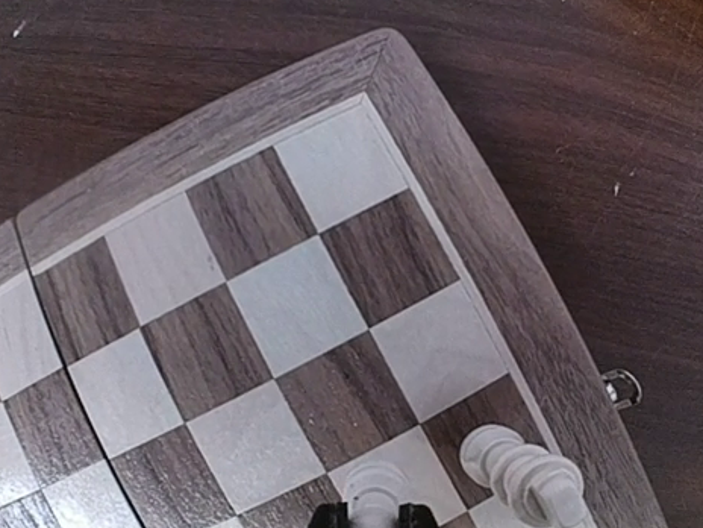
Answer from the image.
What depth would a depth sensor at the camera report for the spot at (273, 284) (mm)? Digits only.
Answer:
144
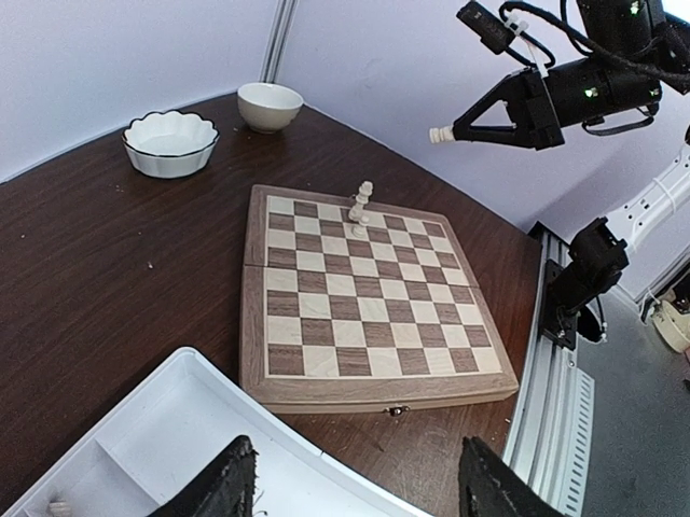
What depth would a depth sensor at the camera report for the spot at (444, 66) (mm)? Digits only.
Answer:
612
